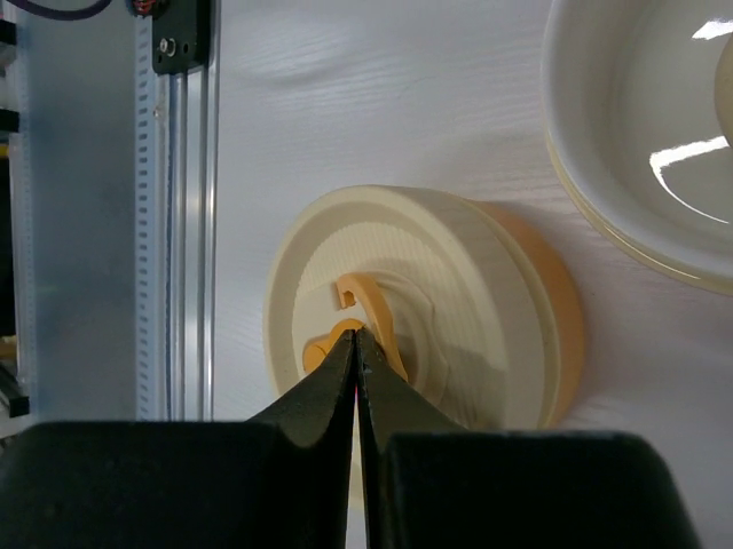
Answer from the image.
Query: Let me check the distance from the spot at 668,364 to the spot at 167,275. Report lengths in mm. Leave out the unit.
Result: 356
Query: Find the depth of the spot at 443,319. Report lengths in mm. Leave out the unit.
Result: 133
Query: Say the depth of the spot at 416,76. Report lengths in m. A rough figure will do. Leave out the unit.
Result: 0.21
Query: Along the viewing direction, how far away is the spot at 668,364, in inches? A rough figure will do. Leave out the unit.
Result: 6
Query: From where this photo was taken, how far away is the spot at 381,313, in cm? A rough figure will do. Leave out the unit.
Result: 14
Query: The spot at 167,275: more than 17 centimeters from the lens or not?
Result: Yes.
